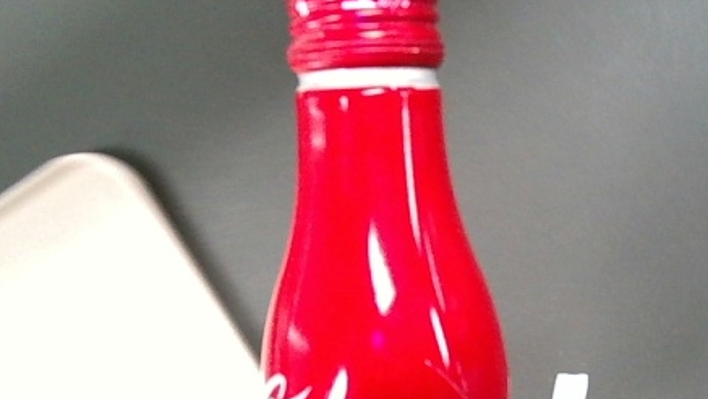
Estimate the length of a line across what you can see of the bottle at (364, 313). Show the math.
Actual size: about 4.4 cm
Opposite edges: (269, 313), (494, 313)
Size in pixels = 494 - 269 = 225 px
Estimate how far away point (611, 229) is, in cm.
33.8
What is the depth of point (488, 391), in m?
0.121
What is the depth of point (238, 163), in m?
0.346
